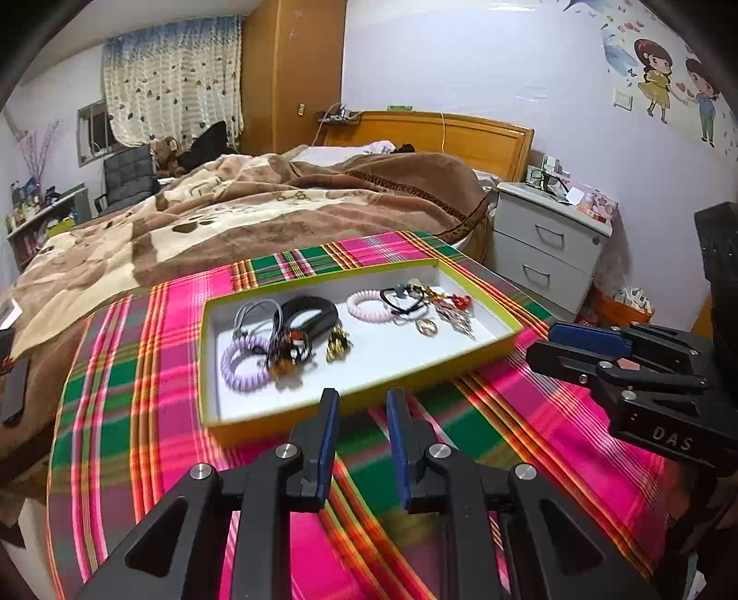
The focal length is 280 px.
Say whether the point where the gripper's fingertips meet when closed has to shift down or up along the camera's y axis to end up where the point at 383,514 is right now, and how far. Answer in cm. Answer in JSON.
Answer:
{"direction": "down", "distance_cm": 8.2}

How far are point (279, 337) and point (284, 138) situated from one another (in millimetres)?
1967

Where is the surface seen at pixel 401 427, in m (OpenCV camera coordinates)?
(0.012, 0.035, 0.090)

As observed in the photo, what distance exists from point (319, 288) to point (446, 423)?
0.188 m

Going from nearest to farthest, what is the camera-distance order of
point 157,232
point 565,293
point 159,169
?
point 157,232
point 565,293
point 159,169

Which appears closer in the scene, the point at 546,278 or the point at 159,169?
the point at 546,278

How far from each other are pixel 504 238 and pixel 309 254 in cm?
72.0

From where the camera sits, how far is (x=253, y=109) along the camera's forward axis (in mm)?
1631

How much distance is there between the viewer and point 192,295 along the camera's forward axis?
0.315m

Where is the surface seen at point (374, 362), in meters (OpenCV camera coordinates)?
(0.007, 0.034, 0.246)

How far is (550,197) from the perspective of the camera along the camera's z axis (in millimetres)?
747

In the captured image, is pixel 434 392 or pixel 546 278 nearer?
pixel 434 392

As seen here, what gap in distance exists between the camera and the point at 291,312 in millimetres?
277

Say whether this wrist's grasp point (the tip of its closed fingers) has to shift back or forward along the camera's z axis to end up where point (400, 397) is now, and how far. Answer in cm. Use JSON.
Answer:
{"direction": "back", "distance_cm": 2.0}

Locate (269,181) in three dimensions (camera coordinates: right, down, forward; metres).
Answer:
(-0.416, -0.611, 1.066)

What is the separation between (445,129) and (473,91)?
0.278m

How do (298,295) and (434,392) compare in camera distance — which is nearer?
(434,392)

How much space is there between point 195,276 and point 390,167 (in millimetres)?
815

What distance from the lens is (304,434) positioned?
0.086 meters

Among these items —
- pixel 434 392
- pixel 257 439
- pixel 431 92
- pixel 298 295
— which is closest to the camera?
pixel 257 439

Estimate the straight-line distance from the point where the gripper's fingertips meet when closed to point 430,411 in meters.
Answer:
0.098

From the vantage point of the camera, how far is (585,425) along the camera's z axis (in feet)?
0.617

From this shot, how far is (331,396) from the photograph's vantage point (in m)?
0.108

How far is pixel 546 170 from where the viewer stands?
2.995ft

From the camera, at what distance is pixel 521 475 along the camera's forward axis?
0.202 ft

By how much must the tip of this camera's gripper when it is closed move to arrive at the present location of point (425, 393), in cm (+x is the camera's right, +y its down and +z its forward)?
(4.8, 2.2, 9.1)

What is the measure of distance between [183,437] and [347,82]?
2.319m
